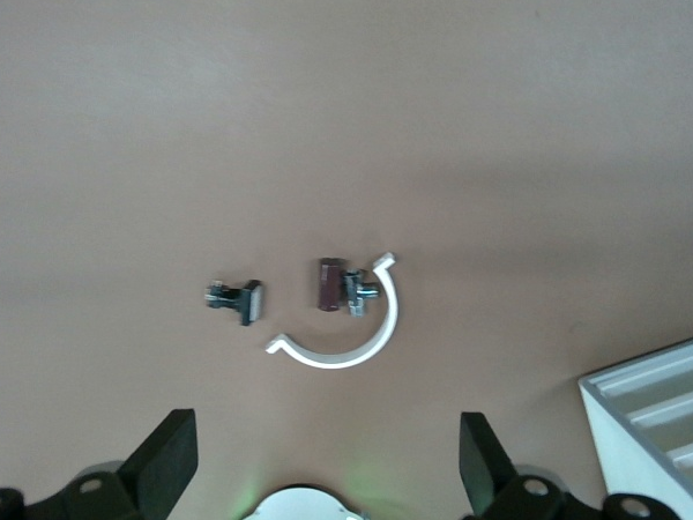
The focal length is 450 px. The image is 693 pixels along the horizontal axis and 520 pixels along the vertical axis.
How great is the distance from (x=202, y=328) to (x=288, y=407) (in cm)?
16.0

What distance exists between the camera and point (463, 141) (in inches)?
20.16

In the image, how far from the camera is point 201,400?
0.614m

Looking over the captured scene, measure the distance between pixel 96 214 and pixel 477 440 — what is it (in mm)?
536

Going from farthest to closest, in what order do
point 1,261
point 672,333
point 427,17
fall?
1. point 672,333
2. point 1,261
3. point 427,17

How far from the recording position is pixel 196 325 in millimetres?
579

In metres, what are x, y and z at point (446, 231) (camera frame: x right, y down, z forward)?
(0.122, -0.034, 0.544)

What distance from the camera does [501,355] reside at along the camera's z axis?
23.50 inches

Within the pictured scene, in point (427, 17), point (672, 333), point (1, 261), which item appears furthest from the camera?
point (672, 333)

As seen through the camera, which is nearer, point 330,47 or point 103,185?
point 330,47

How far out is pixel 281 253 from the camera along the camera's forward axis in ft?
1.806

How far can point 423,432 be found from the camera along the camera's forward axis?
2.080 feet

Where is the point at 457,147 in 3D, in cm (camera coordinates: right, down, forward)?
(12.8, -12.9, 51.4)

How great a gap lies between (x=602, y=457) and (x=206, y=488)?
1.885ft

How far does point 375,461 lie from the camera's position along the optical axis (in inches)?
25.55

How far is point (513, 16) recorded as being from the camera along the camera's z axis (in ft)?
1.551

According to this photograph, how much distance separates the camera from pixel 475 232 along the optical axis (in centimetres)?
54.5

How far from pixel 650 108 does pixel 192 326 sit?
0.610 m

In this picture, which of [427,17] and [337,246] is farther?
[337,246]

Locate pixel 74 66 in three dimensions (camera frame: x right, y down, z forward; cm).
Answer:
(-29.1, -20.7, 48.5)

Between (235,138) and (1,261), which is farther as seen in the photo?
(1,261)

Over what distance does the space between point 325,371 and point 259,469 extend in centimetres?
19.2

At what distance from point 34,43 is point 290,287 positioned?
0.378 meters
